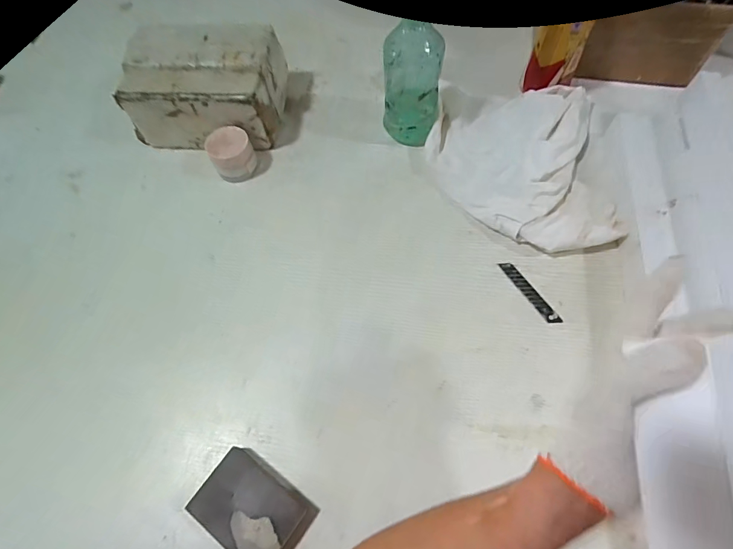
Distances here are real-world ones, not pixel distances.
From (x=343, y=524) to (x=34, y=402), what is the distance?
1.759ft

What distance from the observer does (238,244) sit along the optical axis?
1.788 feet

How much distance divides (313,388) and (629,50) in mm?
700

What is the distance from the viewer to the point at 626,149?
550mm

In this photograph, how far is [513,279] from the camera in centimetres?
50.7

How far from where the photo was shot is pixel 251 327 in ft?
1.607

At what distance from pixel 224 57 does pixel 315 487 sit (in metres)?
0.590

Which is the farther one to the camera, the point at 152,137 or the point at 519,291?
the point at 152,137

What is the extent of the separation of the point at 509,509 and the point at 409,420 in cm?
17.7

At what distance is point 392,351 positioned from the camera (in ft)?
1.582

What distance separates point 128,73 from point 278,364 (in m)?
0.477

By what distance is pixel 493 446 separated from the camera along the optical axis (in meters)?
0.424

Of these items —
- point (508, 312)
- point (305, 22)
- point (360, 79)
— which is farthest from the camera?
point (305, 22)

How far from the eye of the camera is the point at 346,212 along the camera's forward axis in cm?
57.9

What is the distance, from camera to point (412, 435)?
430mm

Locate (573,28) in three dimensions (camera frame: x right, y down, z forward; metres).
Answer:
(0.285, -0.339, 0.544)

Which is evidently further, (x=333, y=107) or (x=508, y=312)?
(x=333, y=107)

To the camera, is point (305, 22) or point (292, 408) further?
point (305, 22)

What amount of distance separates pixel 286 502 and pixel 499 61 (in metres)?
0.749

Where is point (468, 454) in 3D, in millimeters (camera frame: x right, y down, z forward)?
(108, 191, 419)

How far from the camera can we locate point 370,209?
0.581 m

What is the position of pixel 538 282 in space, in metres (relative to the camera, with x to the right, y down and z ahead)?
(0.220, 0.010, 0.504)

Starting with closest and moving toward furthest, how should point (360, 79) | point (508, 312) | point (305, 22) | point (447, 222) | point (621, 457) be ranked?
point (621, 457) < point (508, 312) < point (447, 222) < point (360, 79) < point (305, 22)
